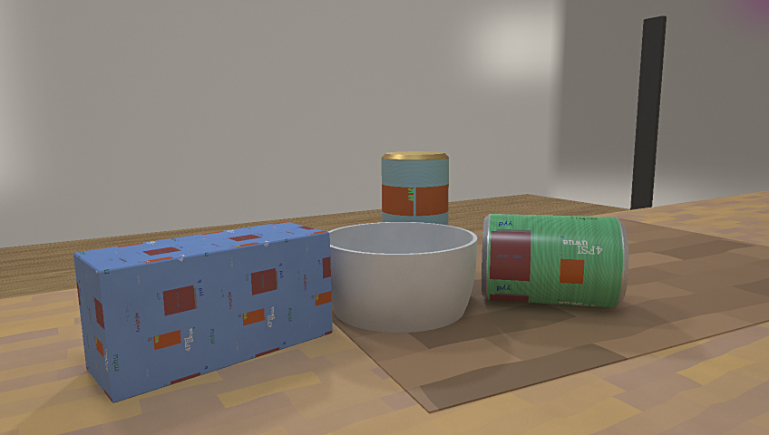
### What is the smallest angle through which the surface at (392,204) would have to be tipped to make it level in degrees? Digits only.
90

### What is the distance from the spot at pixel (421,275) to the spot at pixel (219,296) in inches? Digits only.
5.4

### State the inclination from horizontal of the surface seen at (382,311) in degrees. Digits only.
77

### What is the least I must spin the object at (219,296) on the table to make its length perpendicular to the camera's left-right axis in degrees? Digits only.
49

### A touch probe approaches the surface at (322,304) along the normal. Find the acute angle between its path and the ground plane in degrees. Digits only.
0

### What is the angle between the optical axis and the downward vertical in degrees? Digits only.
80

